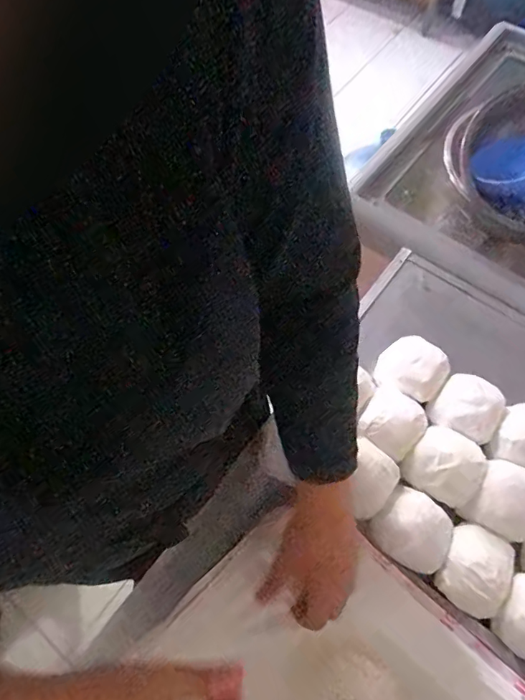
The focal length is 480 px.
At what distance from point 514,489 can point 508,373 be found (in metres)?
0.150

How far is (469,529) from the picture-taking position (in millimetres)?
527

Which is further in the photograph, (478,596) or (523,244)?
(523,244)

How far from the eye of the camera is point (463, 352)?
0.622m

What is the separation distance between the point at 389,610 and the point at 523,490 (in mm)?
195

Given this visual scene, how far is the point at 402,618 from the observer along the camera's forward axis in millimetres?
496

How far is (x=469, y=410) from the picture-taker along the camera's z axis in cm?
55.0

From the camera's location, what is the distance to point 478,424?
551mm

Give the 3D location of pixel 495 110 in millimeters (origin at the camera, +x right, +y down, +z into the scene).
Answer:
(417, -428, 857)

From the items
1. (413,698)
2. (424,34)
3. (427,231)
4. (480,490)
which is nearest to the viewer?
(413,698)

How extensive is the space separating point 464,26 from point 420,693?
7.035 feet

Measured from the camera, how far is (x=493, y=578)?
475mm

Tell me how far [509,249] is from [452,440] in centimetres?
33.6

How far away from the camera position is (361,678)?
17.92 inches

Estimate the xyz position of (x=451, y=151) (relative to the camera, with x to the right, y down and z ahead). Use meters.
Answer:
(0.278, -0.291, 0.705)

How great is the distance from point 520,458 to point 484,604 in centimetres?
16.3

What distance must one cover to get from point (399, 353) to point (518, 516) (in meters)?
0.217

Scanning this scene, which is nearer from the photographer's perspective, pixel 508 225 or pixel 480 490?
pixel 480 490

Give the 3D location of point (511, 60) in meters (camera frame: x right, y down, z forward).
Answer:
(0.464, -0.539, 0.894)

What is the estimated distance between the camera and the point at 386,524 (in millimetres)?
504

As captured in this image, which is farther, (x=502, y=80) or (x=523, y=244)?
(x=502, y=80)

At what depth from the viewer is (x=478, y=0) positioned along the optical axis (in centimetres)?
175.0

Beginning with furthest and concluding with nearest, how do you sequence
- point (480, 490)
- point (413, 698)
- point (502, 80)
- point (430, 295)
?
point (502, 80) → point (430, 295) → point (480, 490) → point (413, 698)
